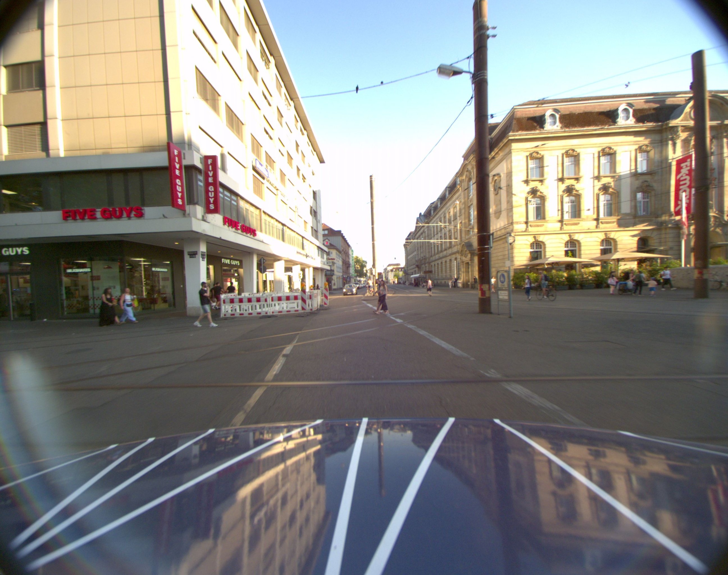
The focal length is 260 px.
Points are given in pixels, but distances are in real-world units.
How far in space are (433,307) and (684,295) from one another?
51.2 ft

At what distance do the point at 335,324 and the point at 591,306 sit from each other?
1284 cm

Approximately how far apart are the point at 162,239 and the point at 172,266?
4045 mm

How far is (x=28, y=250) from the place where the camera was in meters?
13.0

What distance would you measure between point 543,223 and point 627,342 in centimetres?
2745

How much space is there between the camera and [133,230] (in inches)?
449

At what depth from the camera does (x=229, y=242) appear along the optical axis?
46.9 feet

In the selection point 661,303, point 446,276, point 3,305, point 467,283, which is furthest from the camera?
point 446,276

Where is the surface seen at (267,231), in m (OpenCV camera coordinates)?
(-7.88, -4.77, 20.64)

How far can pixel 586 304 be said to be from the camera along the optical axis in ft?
45.4

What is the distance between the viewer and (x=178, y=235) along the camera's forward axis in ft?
38.7

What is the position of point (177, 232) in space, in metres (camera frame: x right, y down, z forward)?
(-8.33, -2.57, 11.31)

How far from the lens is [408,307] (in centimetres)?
1499

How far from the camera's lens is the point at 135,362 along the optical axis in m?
5.93

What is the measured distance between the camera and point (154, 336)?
904 cm

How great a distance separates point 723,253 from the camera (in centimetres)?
2696

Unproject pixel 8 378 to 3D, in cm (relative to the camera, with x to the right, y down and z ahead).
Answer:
(-715, 176, 512)

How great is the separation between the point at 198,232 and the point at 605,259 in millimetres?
37635

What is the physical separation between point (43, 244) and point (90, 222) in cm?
330

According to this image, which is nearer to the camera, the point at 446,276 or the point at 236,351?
the point at 236,351

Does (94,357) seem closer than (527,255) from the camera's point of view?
Yes

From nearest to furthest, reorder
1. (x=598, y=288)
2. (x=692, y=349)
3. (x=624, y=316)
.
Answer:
(x=692, y=349)
(x=624, y=316)
(x=598, y=288)

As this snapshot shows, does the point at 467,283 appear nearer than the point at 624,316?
No
